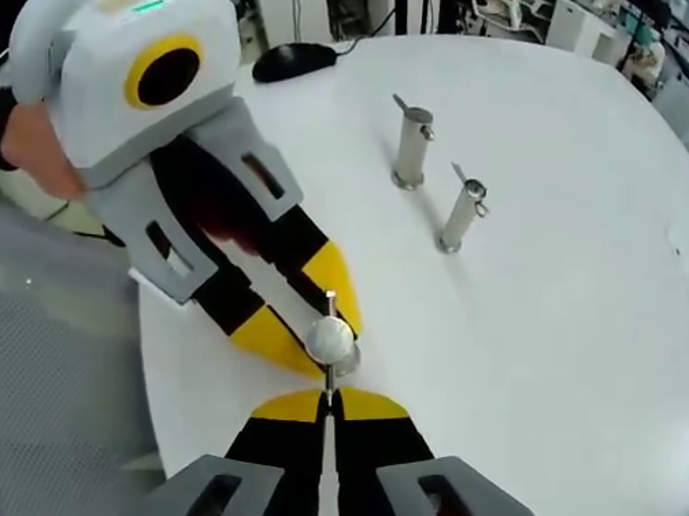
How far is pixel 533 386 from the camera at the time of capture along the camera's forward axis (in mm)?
148

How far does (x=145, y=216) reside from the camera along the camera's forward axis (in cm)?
9.0

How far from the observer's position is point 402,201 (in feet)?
0.699

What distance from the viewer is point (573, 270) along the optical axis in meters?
0.181

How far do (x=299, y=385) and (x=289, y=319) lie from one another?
0.138 feet

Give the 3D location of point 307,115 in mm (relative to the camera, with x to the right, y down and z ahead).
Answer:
(-35, -143, 265)

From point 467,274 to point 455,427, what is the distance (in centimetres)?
10.0

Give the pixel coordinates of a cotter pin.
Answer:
(330, 299)

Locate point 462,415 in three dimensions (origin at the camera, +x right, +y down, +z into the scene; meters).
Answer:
(0.072, 0.094, 0.146)

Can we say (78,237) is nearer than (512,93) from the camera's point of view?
Yes

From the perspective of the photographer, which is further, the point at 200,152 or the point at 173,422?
the point at 173,422

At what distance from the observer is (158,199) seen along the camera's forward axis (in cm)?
9.2

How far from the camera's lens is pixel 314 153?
0.240 meters

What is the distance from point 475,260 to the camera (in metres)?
0.189

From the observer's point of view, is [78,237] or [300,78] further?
[300,78]

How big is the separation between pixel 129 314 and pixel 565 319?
0.341m

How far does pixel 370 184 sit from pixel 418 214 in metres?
0.045

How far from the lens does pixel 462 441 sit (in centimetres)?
13.8
